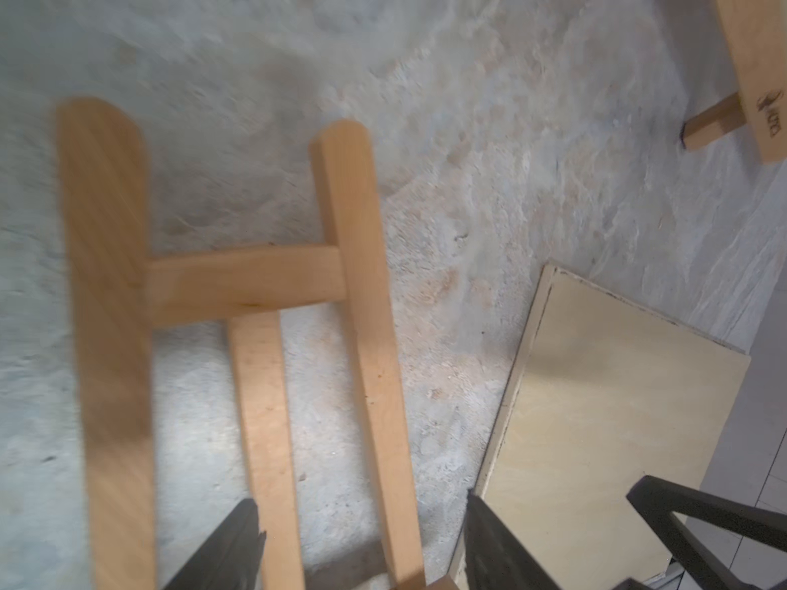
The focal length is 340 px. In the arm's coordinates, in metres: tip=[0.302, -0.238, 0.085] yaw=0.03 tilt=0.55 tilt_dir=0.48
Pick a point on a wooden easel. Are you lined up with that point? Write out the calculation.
Wooden easel: at (138, 294)
Where the gripper would land: (290, 401)
Error right in the image: about -0.049 m
Error up in the image: about 0.056 m
Image right, in the arm's axes = (cos(yaw), sin(yaw)) = (cos(0.03), sin(0.03)) = (1.000, 0.030)
Image up, in the arm's axes = (-sin(yaw), cos(yaw)) = (-0.030, 1.000)
Move = error right * image right + error up * image up = -0.049 * (1.000, 0.030) + 0.056 * (-0.030, 1.000) = (-0.051, 0.055) m
Goal = tip + move = (0.302, -0.238) + (-0.051, 0.055) = (0.251, -0.183) m
Length of the move = sqrt((-0.051)^2 + 0.055^2) = 0.075 m
Lined up (within 0.02 m)? 0.075 >= 0.02, so no
